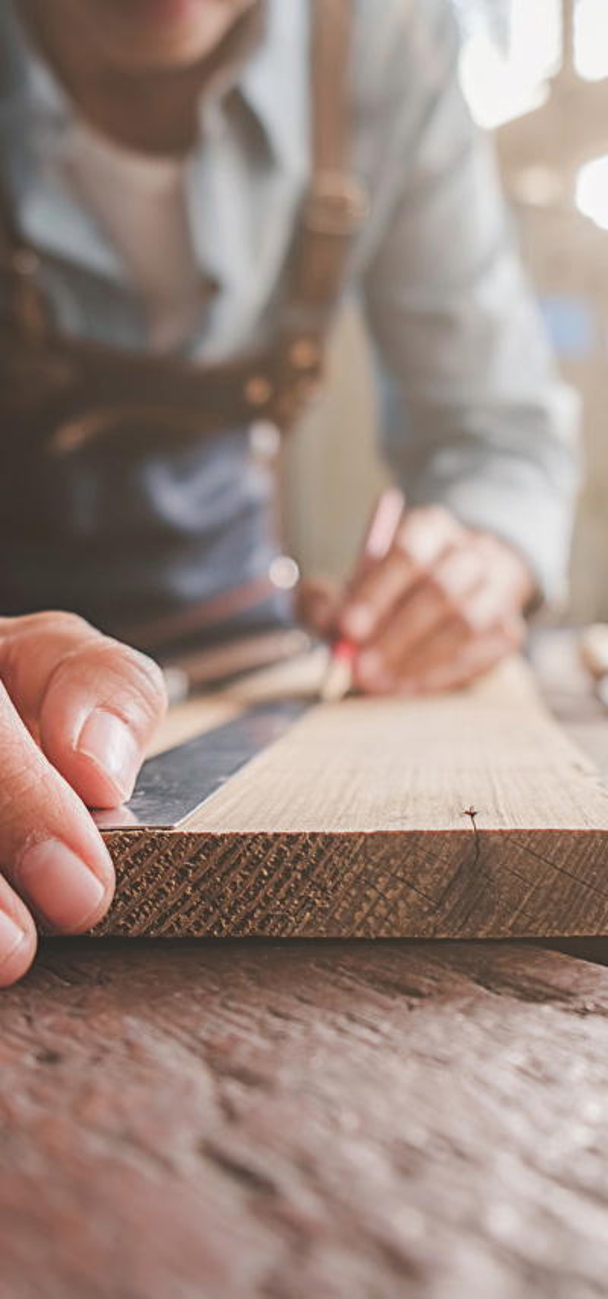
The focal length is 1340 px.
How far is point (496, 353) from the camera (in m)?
0.756
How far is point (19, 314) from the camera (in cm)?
58.6
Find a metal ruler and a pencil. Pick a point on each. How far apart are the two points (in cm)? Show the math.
Metal ruler: pixel (199, 768), depth ≈ 40.2 cm
Pencil: pixel (365, 563), depth ≈ 63.7 cm
Gap across the image ≈ 9.8 cm
Depth gap = 63.7 - 40.2 = 23.5 cm
Distance = sqrt(gap across the image^2 + depth gap^2) = sqrt(9.8^2 + 23.5^2) = 25.5 cm
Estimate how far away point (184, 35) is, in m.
0.584
